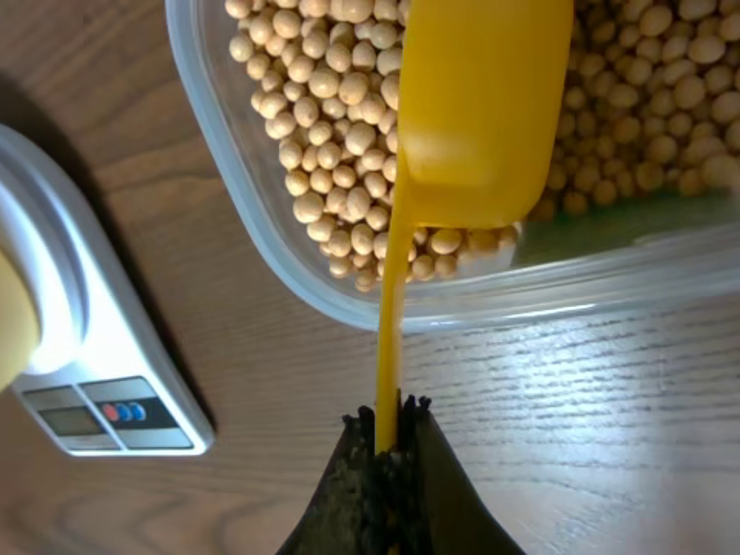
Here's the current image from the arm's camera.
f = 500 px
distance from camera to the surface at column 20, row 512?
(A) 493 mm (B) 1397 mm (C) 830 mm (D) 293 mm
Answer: (A) 493 mm
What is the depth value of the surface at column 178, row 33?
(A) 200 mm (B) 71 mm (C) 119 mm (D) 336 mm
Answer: (C) 119 mm
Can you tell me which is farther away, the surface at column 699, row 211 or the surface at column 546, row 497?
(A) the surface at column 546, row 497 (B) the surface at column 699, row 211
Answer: (A) the surface at column 546, row 497
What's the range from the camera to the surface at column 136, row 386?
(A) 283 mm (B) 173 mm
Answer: (A) 283 mm
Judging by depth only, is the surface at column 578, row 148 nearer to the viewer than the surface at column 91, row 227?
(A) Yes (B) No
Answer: (A) Yes
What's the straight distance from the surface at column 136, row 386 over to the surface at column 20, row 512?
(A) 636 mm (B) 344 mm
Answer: (B) 344 mm
